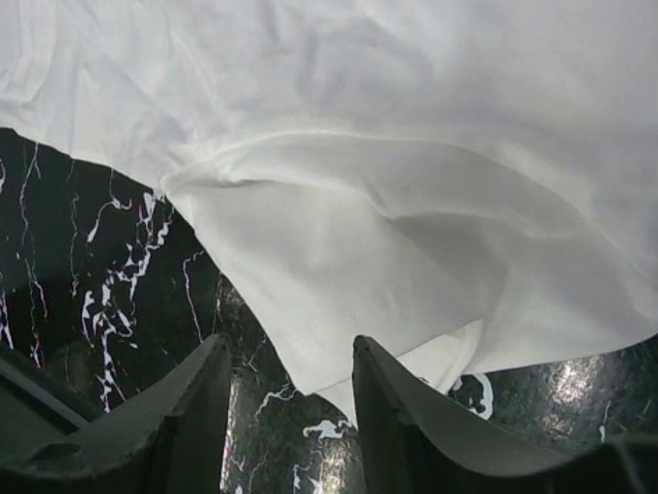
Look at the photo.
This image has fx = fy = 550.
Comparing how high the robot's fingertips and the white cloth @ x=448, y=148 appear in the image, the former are lower.
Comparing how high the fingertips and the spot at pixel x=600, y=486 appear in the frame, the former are higher.
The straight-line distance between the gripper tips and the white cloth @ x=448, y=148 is 101 millimeters.
